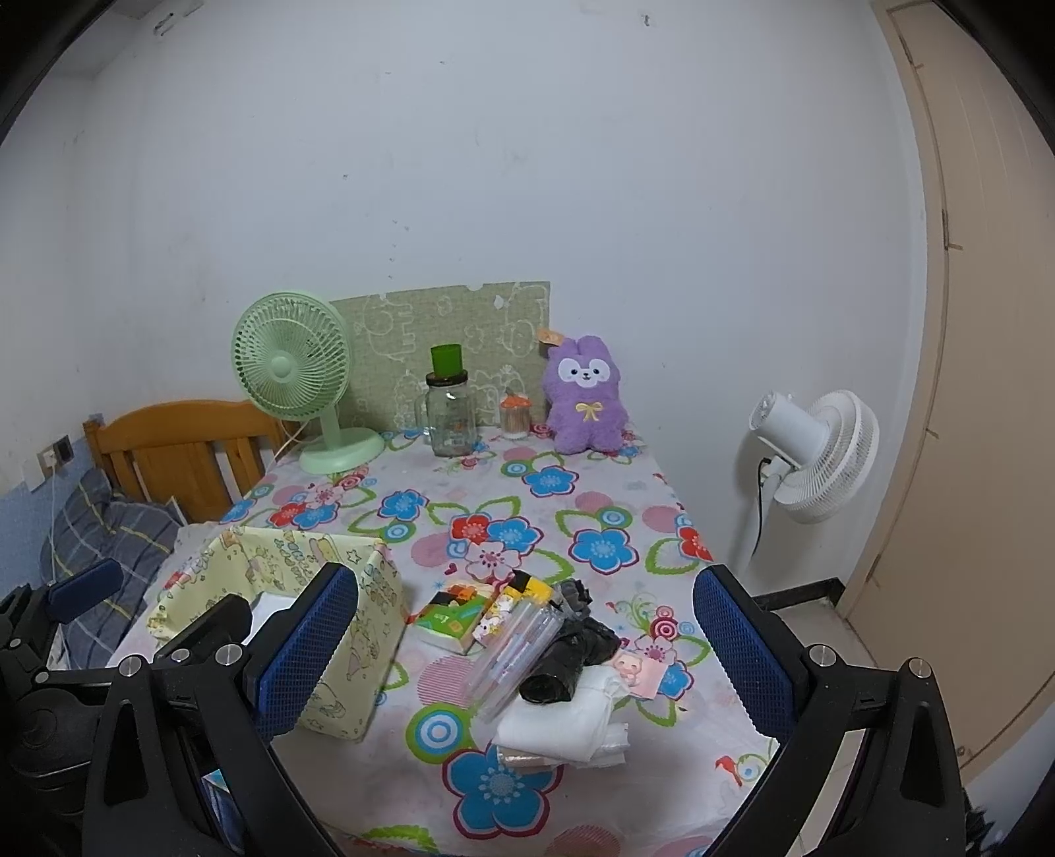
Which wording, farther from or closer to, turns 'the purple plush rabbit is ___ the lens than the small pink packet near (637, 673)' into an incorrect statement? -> Closer to.
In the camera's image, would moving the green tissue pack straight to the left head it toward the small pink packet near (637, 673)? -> No.
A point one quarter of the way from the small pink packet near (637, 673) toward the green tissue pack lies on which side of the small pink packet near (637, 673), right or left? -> Left.
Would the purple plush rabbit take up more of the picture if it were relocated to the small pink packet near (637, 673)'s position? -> Yes.
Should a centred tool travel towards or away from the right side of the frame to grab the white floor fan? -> Towards.
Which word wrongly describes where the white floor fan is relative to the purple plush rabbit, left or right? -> Left.
